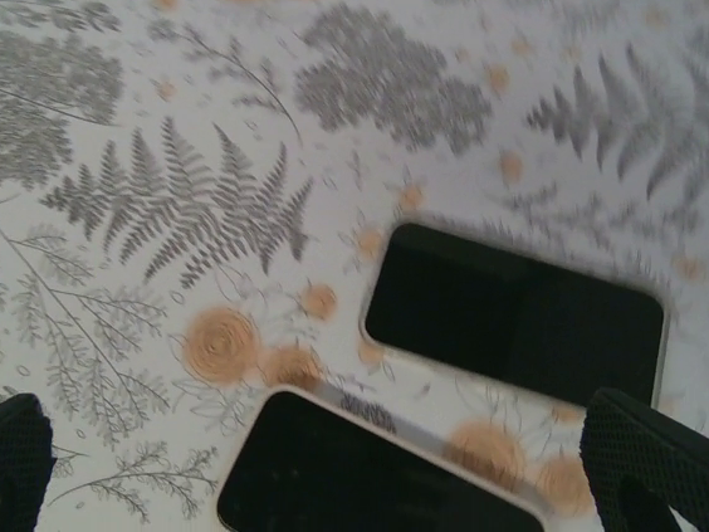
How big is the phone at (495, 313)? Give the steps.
Real span ≈ 14.8 cm
Opposite edges: (378, 278), (658, 362)
Span in pixels = √((658 - 378)² + (362 - 278)²) = 292 px
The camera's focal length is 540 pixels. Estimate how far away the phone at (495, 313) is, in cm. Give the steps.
Distance = focal length · real span / span in pixels = 540 · 14.8 / 292 = 27.4 cm
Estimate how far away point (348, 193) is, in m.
0.31
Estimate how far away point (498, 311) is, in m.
0.28
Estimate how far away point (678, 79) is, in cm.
32.5
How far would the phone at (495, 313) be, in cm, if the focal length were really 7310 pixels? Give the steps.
Distance = focal length · real span / span in pixels = 7310 · 14.8 / 292 = 370.5 cm
